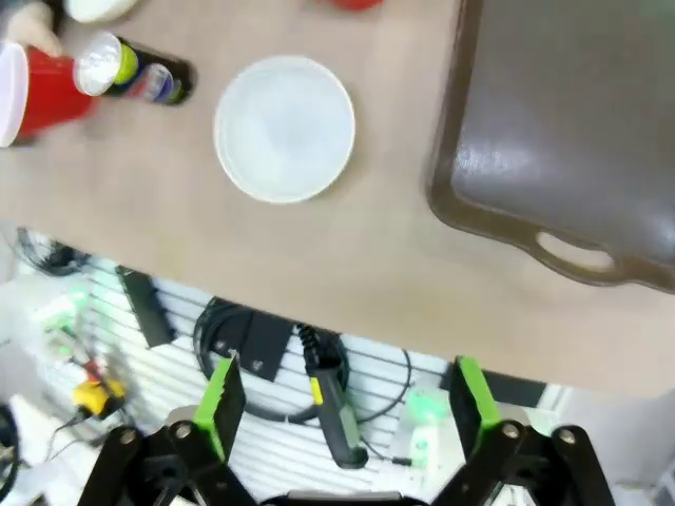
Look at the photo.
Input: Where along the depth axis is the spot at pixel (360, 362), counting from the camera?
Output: About 523 mm
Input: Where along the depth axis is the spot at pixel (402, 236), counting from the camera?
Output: About 323 mm
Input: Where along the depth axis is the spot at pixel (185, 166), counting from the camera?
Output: About 349 mm
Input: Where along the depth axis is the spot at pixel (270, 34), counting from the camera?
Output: About 304 mm
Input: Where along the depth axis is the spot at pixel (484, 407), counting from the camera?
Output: About 100 mm
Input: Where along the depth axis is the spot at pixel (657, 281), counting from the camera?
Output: About 260 mm
